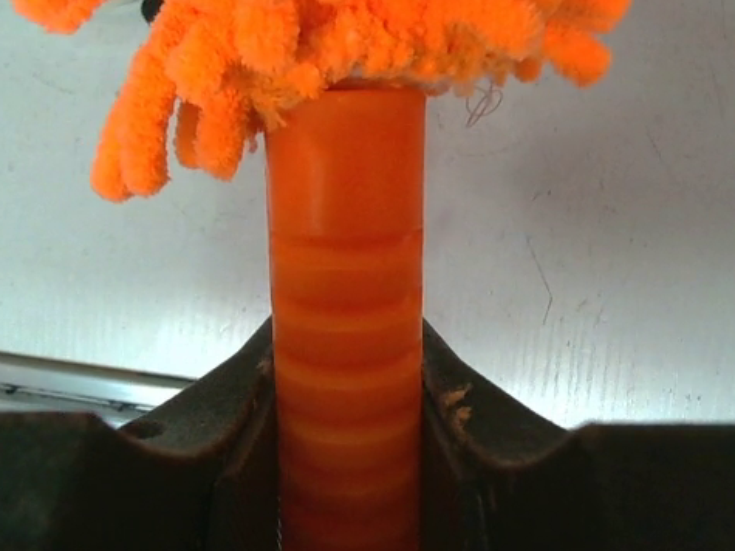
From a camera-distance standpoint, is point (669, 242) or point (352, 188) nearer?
point (352, 188)

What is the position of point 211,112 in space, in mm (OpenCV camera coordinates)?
(-19, -20, 74)

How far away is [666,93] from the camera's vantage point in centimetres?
23.8

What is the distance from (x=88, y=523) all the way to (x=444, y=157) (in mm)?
230

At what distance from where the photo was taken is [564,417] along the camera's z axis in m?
0.258

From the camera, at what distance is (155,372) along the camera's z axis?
27.9 centimetres

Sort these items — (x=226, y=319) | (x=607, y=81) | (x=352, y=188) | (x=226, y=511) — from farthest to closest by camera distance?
(x=226, y=319)
(x=607, y=81)
(x=352, y=188)
(x=226, y=511)

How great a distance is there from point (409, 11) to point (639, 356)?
218 millimetres

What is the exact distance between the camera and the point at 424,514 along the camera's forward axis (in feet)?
0.304

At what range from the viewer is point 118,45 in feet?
0.866

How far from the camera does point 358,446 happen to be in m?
0.091

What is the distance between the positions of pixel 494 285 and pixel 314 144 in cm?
18.6

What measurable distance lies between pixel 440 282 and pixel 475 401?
0.556 feet

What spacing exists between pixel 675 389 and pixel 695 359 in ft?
0.047

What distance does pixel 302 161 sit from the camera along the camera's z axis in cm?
8.2

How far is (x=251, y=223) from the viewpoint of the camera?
26.5 cm

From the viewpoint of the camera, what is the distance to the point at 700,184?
9.47 inches

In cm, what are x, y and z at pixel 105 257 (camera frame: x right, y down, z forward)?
(-11.9, -0.8, 27.6)

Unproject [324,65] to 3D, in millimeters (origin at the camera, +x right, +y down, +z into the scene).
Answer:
(-5, -26, 73)

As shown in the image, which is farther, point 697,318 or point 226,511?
point 697,318

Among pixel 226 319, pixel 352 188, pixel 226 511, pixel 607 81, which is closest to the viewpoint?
pixel 226 511

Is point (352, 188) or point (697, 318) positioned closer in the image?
point (352, 188)

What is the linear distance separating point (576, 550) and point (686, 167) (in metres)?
0.239
